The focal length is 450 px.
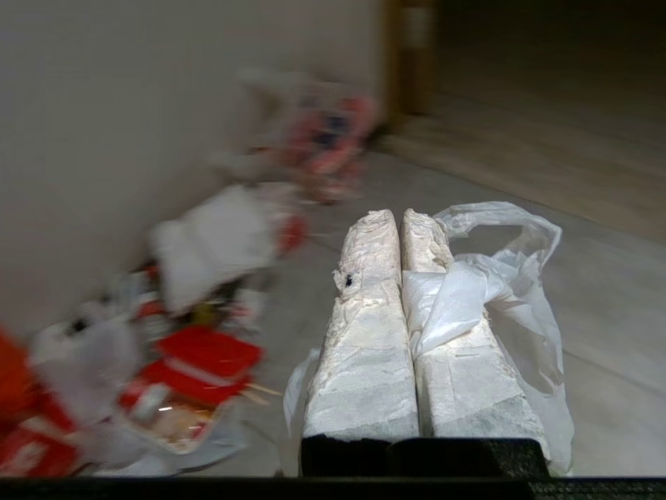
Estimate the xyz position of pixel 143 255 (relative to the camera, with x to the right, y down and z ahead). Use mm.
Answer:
(-380, 12, 925)

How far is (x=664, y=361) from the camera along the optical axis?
757 millimetres

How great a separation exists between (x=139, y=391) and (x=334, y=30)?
0.935 metres

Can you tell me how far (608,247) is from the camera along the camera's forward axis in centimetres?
94.4

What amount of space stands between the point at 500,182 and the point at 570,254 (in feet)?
0.890

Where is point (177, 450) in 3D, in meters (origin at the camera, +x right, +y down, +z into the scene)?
(-0.244, 0.315, 0.717)

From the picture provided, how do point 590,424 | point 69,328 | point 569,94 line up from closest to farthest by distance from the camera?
point 590,424
point 69,328
point 569,94

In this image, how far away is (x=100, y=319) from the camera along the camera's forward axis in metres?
0.838

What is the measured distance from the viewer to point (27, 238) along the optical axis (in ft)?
2.526

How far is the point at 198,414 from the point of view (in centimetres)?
76.0

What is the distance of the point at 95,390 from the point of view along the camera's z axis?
768mm

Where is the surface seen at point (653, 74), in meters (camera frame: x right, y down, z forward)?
(1.054, -0.578, 1.413)

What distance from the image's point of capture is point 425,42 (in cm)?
122.5

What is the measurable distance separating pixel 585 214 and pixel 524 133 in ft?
1.137

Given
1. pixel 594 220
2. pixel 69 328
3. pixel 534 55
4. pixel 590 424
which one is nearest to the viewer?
pixel 590 424

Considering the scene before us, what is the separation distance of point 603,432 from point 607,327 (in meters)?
0.210

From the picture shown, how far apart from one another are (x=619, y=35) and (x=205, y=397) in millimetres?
1874

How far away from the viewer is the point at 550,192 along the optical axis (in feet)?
3.544

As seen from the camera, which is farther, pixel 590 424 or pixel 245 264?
pixel 245 264

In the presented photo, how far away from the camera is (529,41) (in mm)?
1649

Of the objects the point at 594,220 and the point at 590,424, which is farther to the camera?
the point at 594,220

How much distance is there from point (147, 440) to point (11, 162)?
0.483 meters

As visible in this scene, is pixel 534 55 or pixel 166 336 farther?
pixel 534 55
